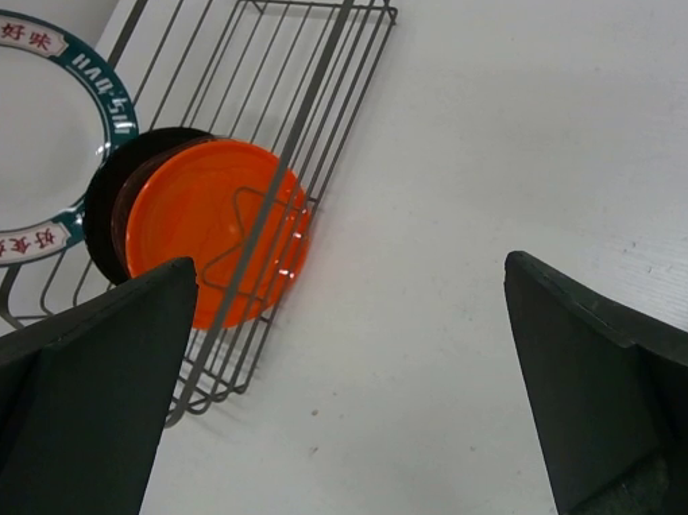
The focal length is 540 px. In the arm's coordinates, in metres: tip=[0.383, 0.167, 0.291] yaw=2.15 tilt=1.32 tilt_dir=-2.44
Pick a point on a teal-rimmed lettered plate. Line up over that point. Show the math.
Teal-rimmed lettered plate: pixel (31, 117)
Going straight down, the gripper lands at: (528, 362)
Offset right in the image: about -0.325 m
Offset up in the image: about 0.184 m
Image right, in the arm's axes = (cos(yaw), sin(yaw)) = (cos(2.15), sin(2.15)) = (-0.547, 0.837)
Image up, in the arm's axes = (-sin(yaw), cos(yaw)) = (-0.837, -0.547)
Move = offset right * image right + offset up * image up = -0.325 * (-0.547, 0.837) + 0.184 * (-0.837, -0.547) = (0.024, -0.373) m
Goal = tip + move = (0.383, 0.167) + (0.024, -0.373) = (0.407, -0.206) m
Length of the move = sqrt(0.024^2 + (-0.373)^2) = 0.374 m
Lined up before the move (within 0.02 m)? 0.374 >= 0.02, so no
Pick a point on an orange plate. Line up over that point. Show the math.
Orange plate: pixel (196, 209)
Going straight down, the gripper lands at: (528, 362)
Offset right in the image: about -0.211 m
Offset up in the image: about 0.112 m
Image right, in the arm's axes = (cos(yaw), sin(yaw)) = (cos(2.15), sin(2.15)) = (-0.547, 0.837)
Image up, in the arm's axes = (-sin(yaw), cos(yaw)) = (-0.837, -0.547)
Move = offset right * image right + offset up * image up = -0.211 * (-0.547, 0.837) + 0.112 * (-0.837, -0.547) = (0.022, -0.238) m
Goal = tip + move = (0.383, 0.167) + (0.022, -0.238) = (0.405, -0.071) m
Length of the move = sqrt(0.022^2 + (-0.238)^2) = 0.239 m
Lined up before the move (within 0.02 m)? 0.239 >= 0.02, so no
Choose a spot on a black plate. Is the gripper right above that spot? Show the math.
Black plate: pixel (105, 185)
Going straight down, the gripper lands at: (528, 362)
Offset right in the image: about -0.280 m
Offset up in the image: about 0.134 m
Image right, in the arm's axes = (cos(yaw), sin(yaw)) = (cos(2.15), sin(2.15)) = (-0.547, 0.837)
Image up, in the arm's axes = (-sin(yaw), cos(yaw)) = (-0.837, -0.547)
Move = offset right * image right + offset up * image up = -0.280 * (-0.547, 0.837) + 0.134 * (-0.837, -0.547) = (0.041, -0.308) m
Goal = tip + move = (0.383, 0.167) + (0.041, -0.308) = (0.424, -0.141) m
Length of the move = sqrt(0.041^2 + (-0.308)^2) = 0.311 m
Lined up (within 0.02 m)? 0.311 >= 0.02, so no
